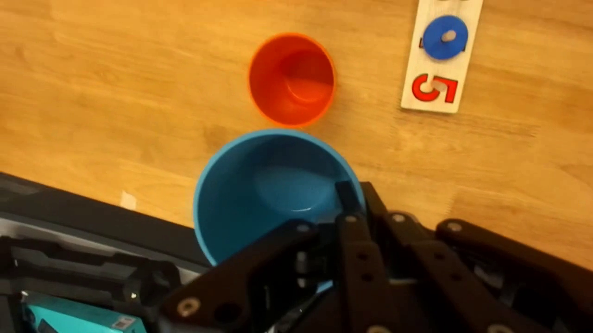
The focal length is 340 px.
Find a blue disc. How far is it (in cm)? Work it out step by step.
Location: (441, 50)
Edges: (433, 21), (457, 54)
Size in pixels = √((457 − 433)² + (54 − 21)²) = 41 px
Real size ≈ 3.8 cm
Distance from the camera = focal length × real size ÷ size in pixels = 340 × 3.8 ÷ 41 = 31.5 cm
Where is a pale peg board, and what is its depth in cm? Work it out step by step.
Location: (450, 68)
Edges: (410, 48), (469, 59)
Size in pixels = √((469 − 410)² + (59 − 48)²) = 60 px
Real size ≈ 5.5 cm
Distance from the camera = focal length × real size ÷ size in pixels = 340 × 5.5 ÷ 60 = 31.2 cm
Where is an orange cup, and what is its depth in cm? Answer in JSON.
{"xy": [291, 67], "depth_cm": 36.2}
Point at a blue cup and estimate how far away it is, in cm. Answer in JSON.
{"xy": [270, 176], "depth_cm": 22.3}
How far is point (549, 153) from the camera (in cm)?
33.4
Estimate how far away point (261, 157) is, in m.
0.216
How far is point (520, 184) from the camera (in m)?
0.349
